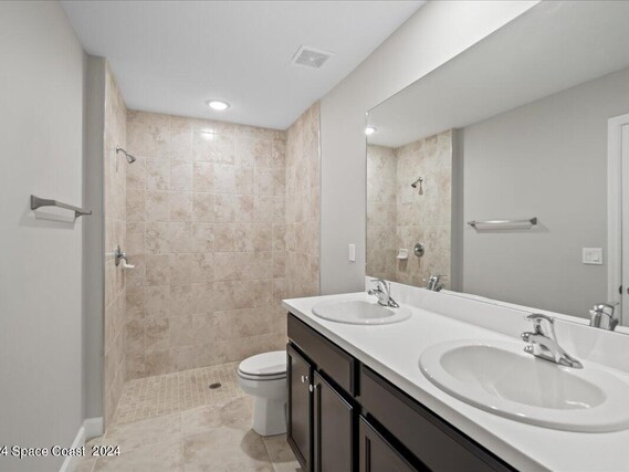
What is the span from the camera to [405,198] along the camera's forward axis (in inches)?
70.7

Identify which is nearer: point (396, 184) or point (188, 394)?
point (396, 184)

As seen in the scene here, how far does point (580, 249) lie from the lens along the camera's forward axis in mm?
1016

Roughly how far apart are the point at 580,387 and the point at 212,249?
9.32ft

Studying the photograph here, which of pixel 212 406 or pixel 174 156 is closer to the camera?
pixel 212 406

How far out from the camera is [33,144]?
1316 mm

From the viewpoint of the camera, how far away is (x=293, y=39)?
6.05 ft

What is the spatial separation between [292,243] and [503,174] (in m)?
2.17

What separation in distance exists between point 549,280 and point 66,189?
85.6 inches

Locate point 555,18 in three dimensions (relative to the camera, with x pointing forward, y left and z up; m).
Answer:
(1.05, -0.78, 0.71)

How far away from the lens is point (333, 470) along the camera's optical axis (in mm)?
1279

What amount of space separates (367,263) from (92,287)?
5.52 feet

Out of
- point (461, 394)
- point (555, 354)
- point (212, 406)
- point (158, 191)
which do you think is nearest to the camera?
point (461, 394)

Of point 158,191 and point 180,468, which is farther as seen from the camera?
point 158,191

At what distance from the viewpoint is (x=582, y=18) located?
998mm

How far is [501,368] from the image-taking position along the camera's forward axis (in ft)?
3.34

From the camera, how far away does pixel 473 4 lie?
132cm

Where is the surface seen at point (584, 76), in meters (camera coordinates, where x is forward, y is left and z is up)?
(1.00, -0.84, 0.49)

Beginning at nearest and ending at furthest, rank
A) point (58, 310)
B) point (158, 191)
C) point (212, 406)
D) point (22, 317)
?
point (22, 317) < point (58, 310) < point (212, 406) < point (158, 191)

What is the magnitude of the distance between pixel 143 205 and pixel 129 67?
3.68 feet

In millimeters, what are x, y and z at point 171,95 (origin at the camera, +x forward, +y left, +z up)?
(2582, 1109, 1094)

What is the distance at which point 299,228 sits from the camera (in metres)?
3.01

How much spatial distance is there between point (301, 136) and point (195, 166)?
1.02 meters
